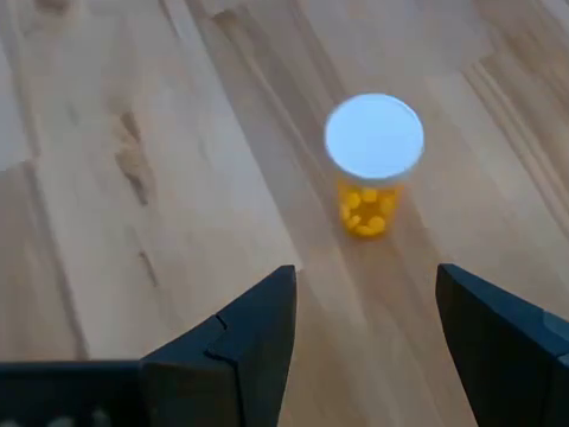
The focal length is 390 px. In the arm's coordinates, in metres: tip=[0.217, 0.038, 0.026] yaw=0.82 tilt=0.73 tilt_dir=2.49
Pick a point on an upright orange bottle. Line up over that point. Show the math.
Upright orange bottle: at (372, 166)
Where the gripper would land: (372, 301)
Gap right in the picture ~ 0.001 m
Gap up in the picture ~ 0.025 m
Picture right, in the arm's axes = (cos(yaw), sin(yaw)) = (cos(0.82), sin(0.82)) = (0.682, 0.731)
Picture up, in the arm's axes = (-sin(yaw), cos(yaw)) = (-0.731, 0.682)
Move = gap right * picture right + gap up * picture up = 0.001 * (0.682, 0.731) + 0.025 * (-0.731, 0.682) = (-0.018, 0.018) m
Target = tip + move = (0.217, 0.038) + (-0.018, 0.018) = (0.199, 0.056) m
Length of the move = sqrt((-0.018)**2 + 0.018**2) = 0.025 m
Lined up already (within 0.02 m)? 0.025 >= 0.02, so no
